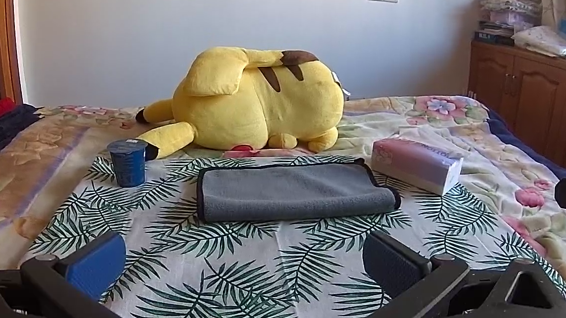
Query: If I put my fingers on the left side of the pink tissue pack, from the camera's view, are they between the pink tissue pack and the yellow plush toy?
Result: yes
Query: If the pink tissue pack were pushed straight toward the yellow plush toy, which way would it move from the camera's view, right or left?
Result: left
